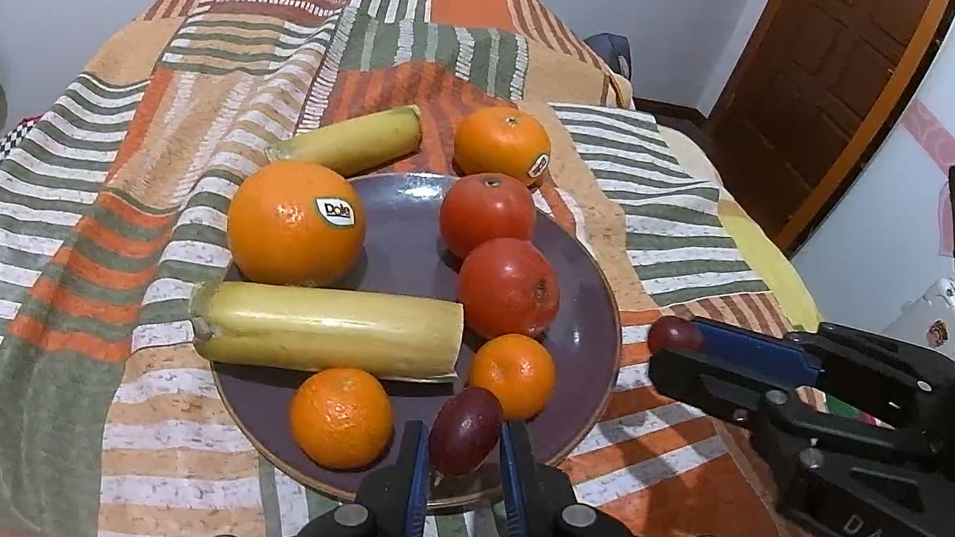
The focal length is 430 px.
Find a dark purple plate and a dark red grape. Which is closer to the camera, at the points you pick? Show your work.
Dark purple plate: pixel (579, 308), depth ~ 21.1 cm
Dark red grape: pixel (465, 431), depth ~ 11.3 cm
Depths: 11.3 < 21.1
Answer: dark red grape
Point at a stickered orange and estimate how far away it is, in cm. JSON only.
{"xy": [502, 145], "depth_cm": 24.8}
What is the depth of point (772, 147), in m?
1.49
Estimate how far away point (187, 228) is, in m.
0.19
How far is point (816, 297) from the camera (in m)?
1.00
